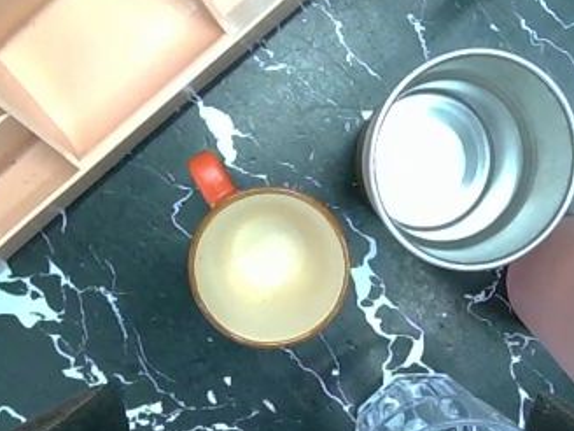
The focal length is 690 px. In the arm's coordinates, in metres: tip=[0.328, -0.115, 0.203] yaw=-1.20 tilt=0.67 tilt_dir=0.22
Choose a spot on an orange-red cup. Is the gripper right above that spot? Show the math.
Orange-red cup: pixel (266, 260)
Spot straight below the gripper: (289, 295)
Offset right in the image ≈ -0.008 m
Offset up in the image ≈ 0.014 m
Image right, in the arm's axes = (cos(yaw), sin(yaw)) = (cos(-1.20), sin(-1.20)) = (0.362, -0.932)
Image up, in the arm's axes = (-sin(yaw), cos(yaw)) = (0.932, 0.362)
Move = offset right × image right + offset up × image up = -0.008 × (0.362, -0.932) + 0.014 × (0.932, 0.362) = (0.010, 0.013) m
Goal = tip + move = (0.328, -0.115) + (0.010, 0.013) = (0.338, -0.102) m
Length of the move = √(0.010² + 0.013²) = 0.016 m
Lined up (within 0.02 m)? 0.016 < 0.02, so yes
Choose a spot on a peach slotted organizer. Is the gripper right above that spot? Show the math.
Peach slotted organizer: pixel (18, 76)
Spot straight below the gripper: (289, 295)
Offset right in the image ≈ -0.107 m
Offset up in the image ≈ 0.088 m
Image right, in the arm's axes = (cos(yaw), sin(yaw)) = (cos(-1.20), sin(-1.20)) = (0.362, -0.932)
Image up, in the arm's axes = (-sin(yaw), cos(yaw)) = (0.932, 0.362)
Move = offset right × image right + offset up × image up = -0.107 × (0.362, -0.932) + 0.088 × (0.932, 0.362) = (0.043, 0.132) m
Goal = tip + move = (0.328, -0.115) + (0.043, 0.132) = (0.371, 0.017) m
Length of the move = √(0.043² + 0.132²) = 0.139 m
Lined up (within 0.02 m)? 0.139 ≥ 0.02, so no
